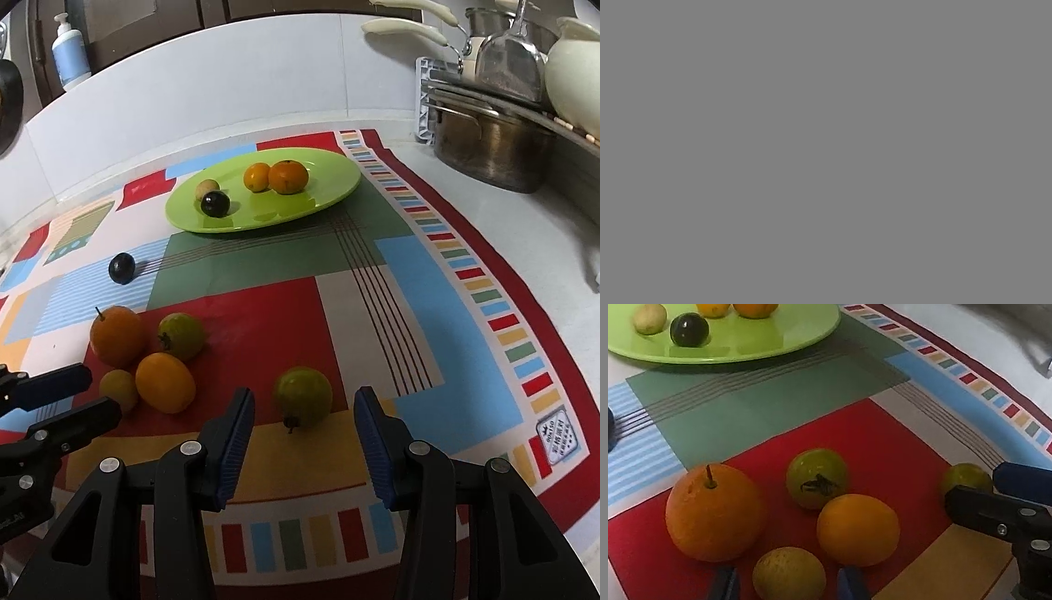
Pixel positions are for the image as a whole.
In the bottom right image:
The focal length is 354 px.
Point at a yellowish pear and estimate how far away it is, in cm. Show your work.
Pixel: (788, 581)
Edges: (758, 560), (820, 598)
Span in the image = sqrt((820 - 758)**2 + (598 - 560)**2) = 73 px
Physical span ~ 2.7 cm
Depth = focal length * physical span / span in the image = 354 * 2.7 / 73 = 13.1 cm
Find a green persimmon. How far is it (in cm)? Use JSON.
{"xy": [817, 479], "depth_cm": 15.4}
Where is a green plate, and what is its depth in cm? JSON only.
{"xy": [792, 336], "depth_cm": 25.8}
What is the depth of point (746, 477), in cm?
14.1
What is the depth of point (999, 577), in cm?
15.4
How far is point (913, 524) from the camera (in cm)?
17.1
